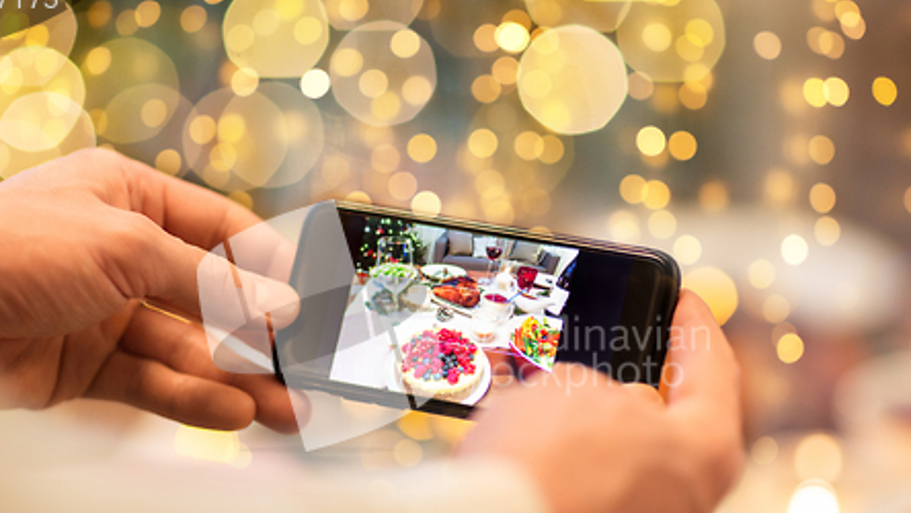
1. For a two-finger grasp, how wide is the black smartphone at (x=462, y=308) (mm)? Answer in JSON.
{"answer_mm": 69}
2. Depth estimate for the black smartphone at (x=462, y=308), please. [mm] Answer in JSON.
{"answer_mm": 223}
3. What's the biggest dimension of the black smartphone at (x=462, y=308) (mm)? Answer in JSON.
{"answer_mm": 132}
